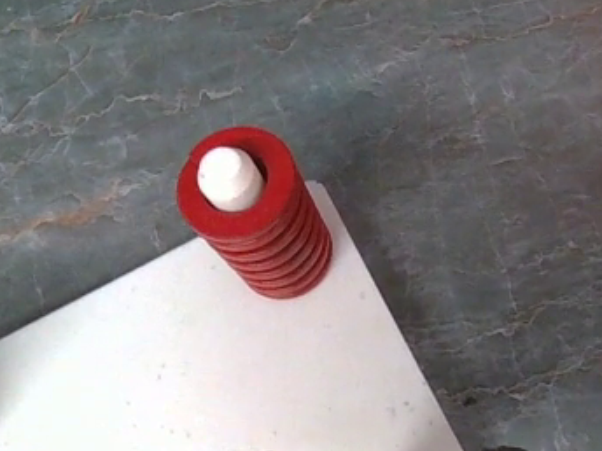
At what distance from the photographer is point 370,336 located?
194mm

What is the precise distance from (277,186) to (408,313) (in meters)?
0.072

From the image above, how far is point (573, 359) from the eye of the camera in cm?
19.1

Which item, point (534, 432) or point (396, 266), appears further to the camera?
point (396, 266)

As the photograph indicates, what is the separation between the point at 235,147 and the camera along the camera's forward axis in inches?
6.47

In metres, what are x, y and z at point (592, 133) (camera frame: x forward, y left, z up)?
(0.215, -0.095, 0.030)

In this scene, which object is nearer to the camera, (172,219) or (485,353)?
(485,353)

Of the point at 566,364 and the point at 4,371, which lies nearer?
the point at 566,364

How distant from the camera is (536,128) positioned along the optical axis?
8.67 inches

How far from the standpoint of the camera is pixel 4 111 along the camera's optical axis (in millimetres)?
274

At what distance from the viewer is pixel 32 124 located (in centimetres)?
26.8

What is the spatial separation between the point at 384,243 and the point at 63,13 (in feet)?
0.545

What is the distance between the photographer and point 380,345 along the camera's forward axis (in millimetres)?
192

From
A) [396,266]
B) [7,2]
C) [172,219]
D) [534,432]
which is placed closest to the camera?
[534,432]

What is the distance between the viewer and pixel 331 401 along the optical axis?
189 mm

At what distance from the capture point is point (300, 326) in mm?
200

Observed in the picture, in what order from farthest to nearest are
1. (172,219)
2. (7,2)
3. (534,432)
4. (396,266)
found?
(7,2) > (172,219) > (396,266) > (534,432)

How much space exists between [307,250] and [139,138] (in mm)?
100

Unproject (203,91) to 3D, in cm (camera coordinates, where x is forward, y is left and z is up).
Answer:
(25.5, 3.5, 4.9)

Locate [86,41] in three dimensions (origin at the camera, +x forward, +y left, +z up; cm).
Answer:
(27.7, 8.3, 7.2)

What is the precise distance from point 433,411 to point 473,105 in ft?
0.344

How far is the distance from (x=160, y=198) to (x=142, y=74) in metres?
0.054

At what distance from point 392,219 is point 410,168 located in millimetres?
19
